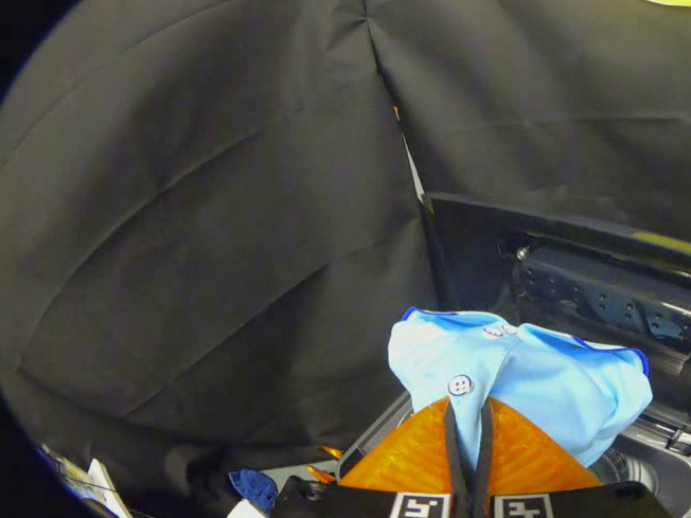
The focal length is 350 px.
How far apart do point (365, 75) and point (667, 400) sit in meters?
0.79

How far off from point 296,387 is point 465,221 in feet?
2.57

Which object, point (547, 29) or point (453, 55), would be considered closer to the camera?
point (547, 29)

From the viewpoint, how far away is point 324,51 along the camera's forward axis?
0.61 metres

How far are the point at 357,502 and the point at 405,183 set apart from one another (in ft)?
2.37

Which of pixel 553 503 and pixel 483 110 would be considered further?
pixel 483 110

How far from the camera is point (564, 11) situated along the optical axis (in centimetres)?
38.5

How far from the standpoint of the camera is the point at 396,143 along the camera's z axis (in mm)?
708

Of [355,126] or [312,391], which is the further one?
[312,391]

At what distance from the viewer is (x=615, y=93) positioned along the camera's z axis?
0.42 metres

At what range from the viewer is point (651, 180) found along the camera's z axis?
0.46 m

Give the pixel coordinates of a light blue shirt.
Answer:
(553, 386)

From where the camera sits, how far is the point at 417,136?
702 mm

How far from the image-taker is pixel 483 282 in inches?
12.47

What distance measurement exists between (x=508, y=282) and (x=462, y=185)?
0.51 meters

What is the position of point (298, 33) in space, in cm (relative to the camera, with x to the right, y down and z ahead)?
(-16.0, -52.6, 58.3)

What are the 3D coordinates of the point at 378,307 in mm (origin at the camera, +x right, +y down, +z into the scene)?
(77, 133, 827)

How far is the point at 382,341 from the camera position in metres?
0.86
